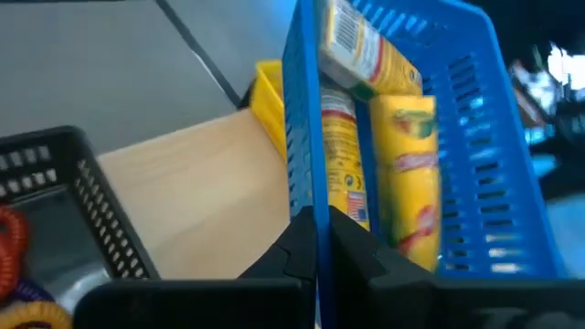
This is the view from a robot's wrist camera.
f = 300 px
[INFO] measured depth of the spot at (445, 149): 0.179 metres
[INFO] measured depth of the spot at (392, 116): 0.146 metres
[INFO] measured depth of the spot at (199, 314): 0.035 metres
